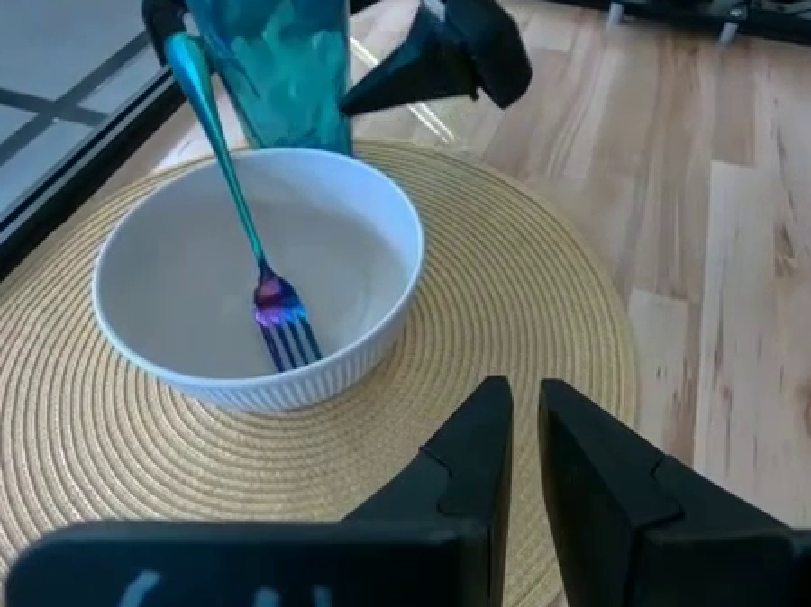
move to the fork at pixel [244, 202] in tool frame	left 13.6 cm, up 0.3 cm and forward 21.3 cm
